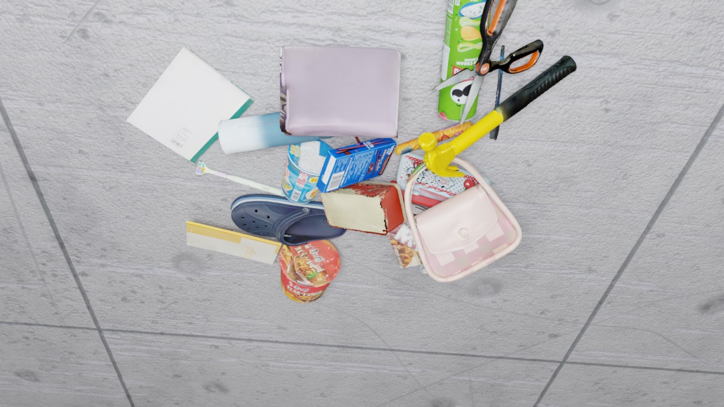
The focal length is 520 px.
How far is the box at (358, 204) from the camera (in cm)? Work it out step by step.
Edge pixels: (324, 208), (404, 208)
Real size parallel to the image plane ≈ 15.6 cm
Size in pixels = 404 − 324 = 80 px
Depth = focal length × real size ÷ size in pixels = 520 × 15.6 ÷ 80 = 101.4 cm
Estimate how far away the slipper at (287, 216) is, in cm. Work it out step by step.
Edge pixels: (230, 213), (345, 230)
Real size parallel to the image plane ≈ 24.8 cm
Size in pixels = √((345 − 230)² + (230 − 213)²) = 116 px
Depth = focal length × real size ÷ size in pixels = 520 × 24.8 ÷ 116 = 111.2 cm
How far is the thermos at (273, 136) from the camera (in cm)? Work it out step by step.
Edge pixels: (224, 152), (328, 136)
Real size parallel to the image plane ≈ 19.3 cm
Size in pixels = √((328 − 224)² + (152 − 136)²) = 105 px
Depth = focal length × real size ÷ size in pixels = 520 × 19.3 ÷ 105 = 95.6 cm
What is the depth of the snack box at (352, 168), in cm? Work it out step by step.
Edge pixels: (319, 174), (393, 150)
Real size parallel to the image plane ≈ 14.6 cm
Size in pixels = √((393 − 319)² + (174 − 150)²) = 78 px
Depth = focal length × real size ÷ size in pixels = 520 × 14.6 ÷ 78 = 97.3 cm
